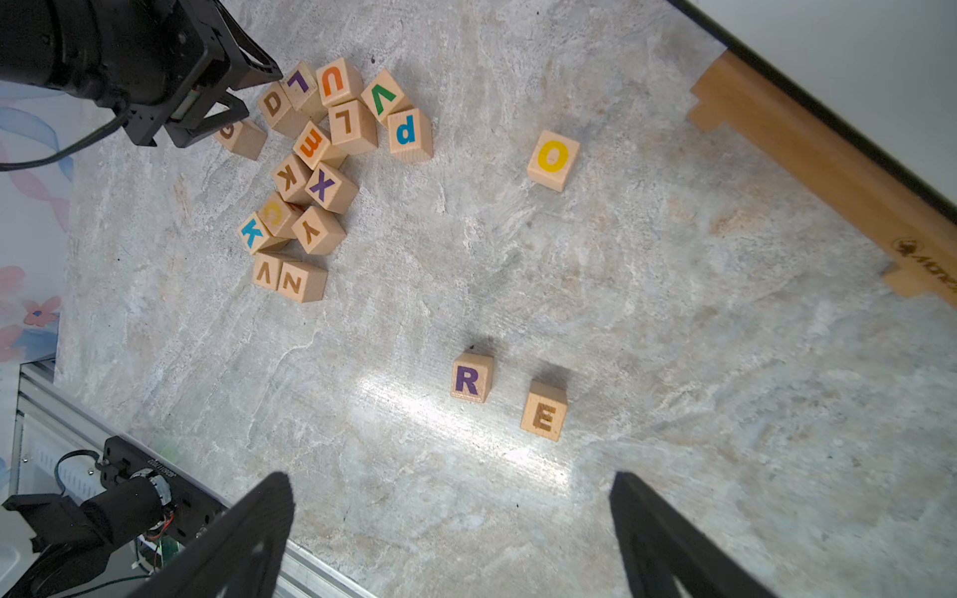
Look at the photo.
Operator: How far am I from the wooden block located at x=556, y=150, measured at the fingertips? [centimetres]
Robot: 22.4 centimetres
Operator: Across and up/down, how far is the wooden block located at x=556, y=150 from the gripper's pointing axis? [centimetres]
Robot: right by 7.0 centimetres, up by 6.9 centimetres
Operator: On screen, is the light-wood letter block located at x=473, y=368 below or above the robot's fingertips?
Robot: above
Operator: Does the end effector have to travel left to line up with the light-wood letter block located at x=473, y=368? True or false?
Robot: false
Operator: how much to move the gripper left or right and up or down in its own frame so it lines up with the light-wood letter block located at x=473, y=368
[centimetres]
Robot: right by 1.1 centimetres, down by 8.1 centimetres
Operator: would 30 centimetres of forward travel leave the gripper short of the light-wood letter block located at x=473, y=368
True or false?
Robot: false
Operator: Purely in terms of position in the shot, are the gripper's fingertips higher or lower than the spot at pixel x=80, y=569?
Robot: higher
